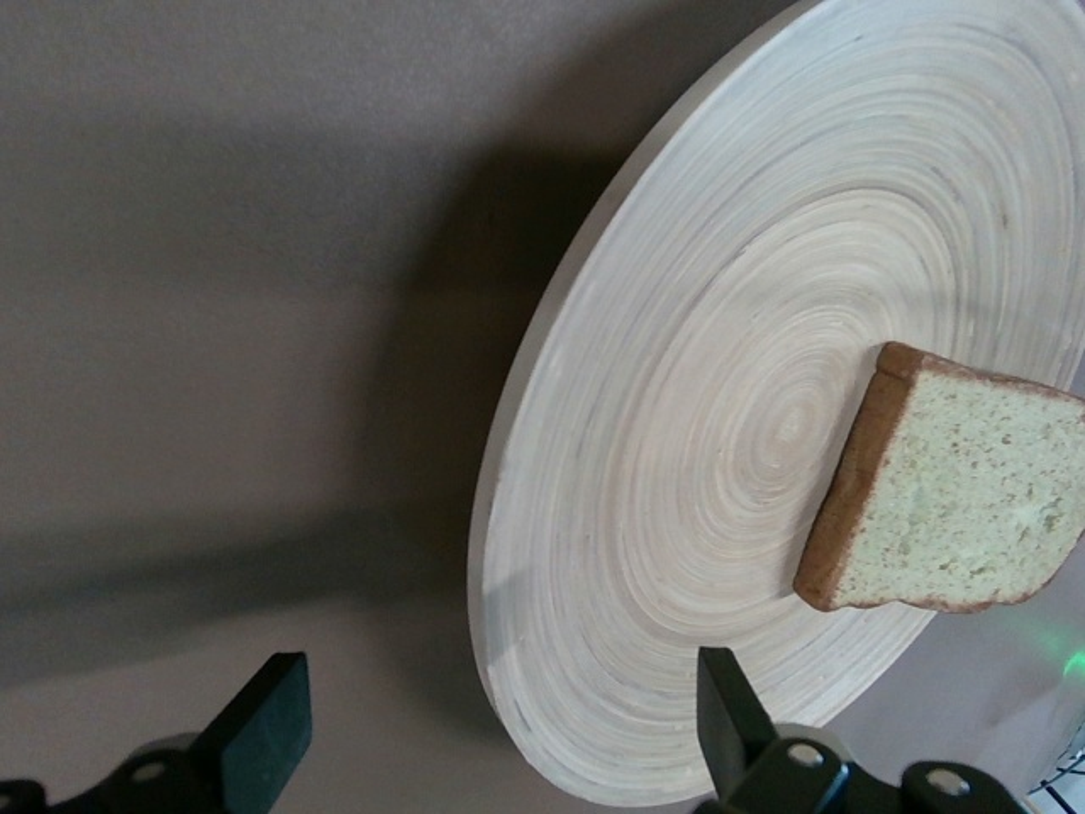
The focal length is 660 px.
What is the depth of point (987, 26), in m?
0.187
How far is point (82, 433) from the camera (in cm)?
13.6
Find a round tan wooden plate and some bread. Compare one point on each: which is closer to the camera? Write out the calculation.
Round tan wooden plate: at (865, 182), depth ≈ 20.9 cm
Bread: at (955, 504), depth ≈ 28.2 cm
Depths: 20.9 < 28.2
Closer: round tan wooden plate
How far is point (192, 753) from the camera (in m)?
0.112
